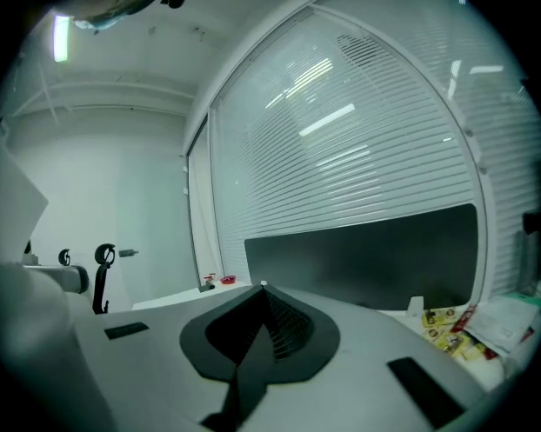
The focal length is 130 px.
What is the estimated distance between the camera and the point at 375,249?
0.887 feet

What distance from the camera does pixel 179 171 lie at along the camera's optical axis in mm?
1588

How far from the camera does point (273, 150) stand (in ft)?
1.776

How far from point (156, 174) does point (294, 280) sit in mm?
1996

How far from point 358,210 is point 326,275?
21.0 centimetres

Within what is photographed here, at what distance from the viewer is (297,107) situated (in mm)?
444

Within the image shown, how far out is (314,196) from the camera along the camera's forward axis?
0.427 metres

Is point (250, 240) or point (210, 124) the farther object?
point (210, 124)

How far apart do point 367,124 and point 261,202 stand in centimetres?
49.4

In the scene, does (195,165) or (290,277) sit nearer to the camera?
(290,277)

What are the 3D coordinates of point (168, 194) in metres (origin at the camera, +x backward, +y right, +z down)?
(-1.438, -1.329, -0.288)

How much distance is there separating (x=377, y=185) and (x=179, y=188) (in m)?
2.000

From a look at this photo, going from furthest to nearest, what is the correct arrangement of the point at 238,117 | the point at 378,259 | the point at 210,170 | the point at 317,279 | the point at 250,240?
the point at 210,170, the point at 238,117, the point at 250,240, the point at 317,279, the point at 378,259

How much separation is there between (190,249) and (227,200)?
116.4 cm

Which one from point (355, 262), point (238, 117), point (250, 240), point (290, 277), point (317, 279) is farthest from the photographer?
point (238, 117)

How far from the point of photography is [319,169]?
407mm

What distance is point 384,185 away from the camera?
281 mm

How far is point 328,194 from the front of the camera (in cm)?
39.1

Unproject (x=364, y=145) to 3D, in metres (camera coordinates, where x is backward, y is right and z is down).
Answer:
(-0.307, 0.269, -0.203)

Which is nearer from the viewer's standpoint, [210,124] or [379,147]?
[379,147]

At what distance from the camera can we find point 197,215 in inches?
61.30

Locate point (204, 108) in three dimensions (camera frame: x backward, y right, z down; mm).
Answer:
(-1128, -724, -1210)

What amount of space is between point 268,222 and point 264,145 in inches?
14.29
